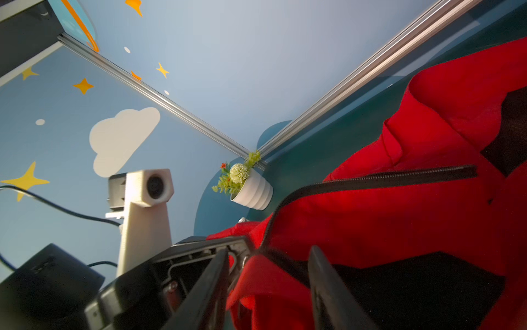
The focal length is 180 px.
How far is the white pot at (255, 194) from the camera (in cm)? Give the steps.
True size ≈ 10.8 cm
Edge pixels: (245, 205), (265, 179)
Size in the image = sqrt((265 - 245)^2 + (205 - 179)^2) = 33 px
Distance from the camera = focal length * true size / size in the image = 180 * 10.8 / 33 = 58.9 cm
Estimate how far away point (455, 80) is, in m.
0.234
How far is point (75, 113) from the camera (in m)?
0.676
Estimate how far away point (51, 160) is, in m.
0.611
